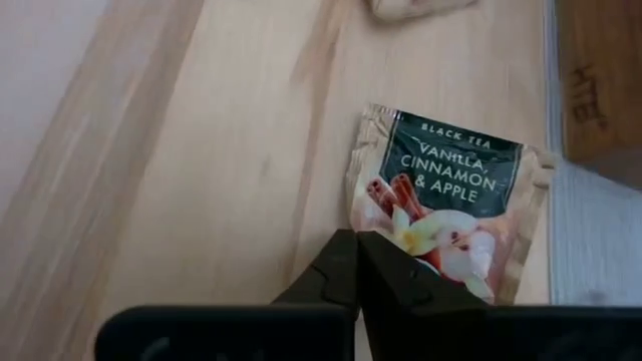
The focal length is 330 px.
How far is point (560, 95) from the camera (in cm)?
15.2
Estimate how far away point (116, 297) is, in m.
0.099
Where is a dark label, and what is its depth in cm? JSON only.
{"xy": [457, 161], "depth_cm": 11.8}
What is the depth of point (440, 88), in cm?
13.8
